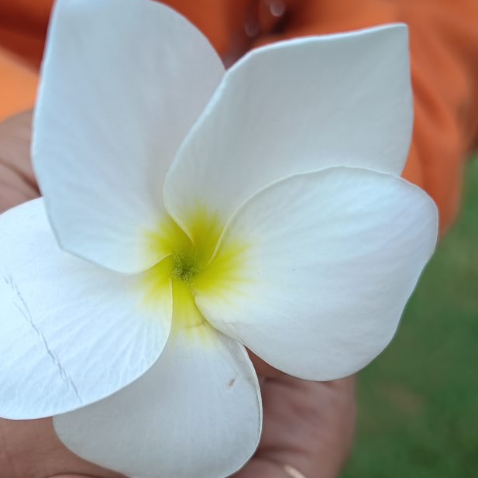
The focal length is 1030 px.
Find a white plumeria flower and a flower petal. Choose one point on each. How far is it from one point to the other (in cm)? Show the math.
White plumeria flower: at (194, 233), depth ≈ 25.8 cm
Flower petal: at (115, 119), depth ≈ 22.8 cm
Gap in the image plane ≈ 2.9 cm
Depth gap = 25.8 - 22.8 = 3.0 cm
Total distance = √(gap in the image plane² + depth gap²) = √(2.9² + 3.0²) = 4.2 cm
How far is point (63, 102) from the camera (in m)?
0.216
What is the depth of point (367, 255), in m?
0.240
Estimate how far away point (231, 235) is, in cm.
25.5
